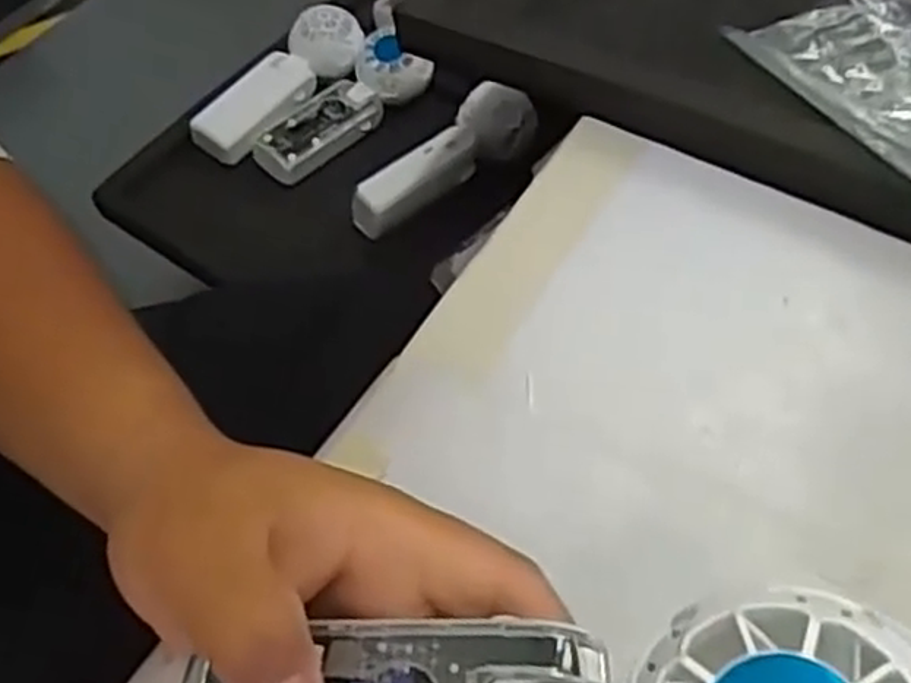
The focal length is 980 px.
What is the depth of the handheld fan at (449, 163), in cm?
74.0
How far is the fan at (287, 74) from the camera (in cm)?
79.2
